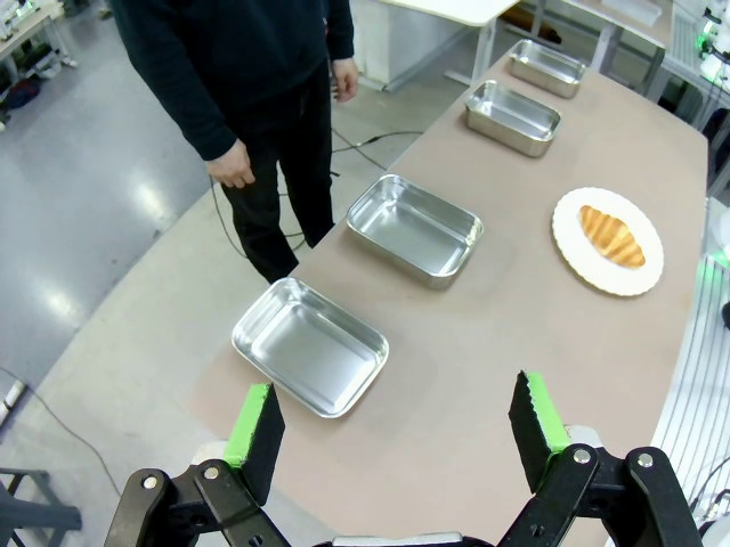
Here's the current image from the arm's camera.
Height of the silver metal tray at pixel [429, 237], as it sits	52mm.
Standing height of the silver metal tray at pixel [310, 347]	47mm.
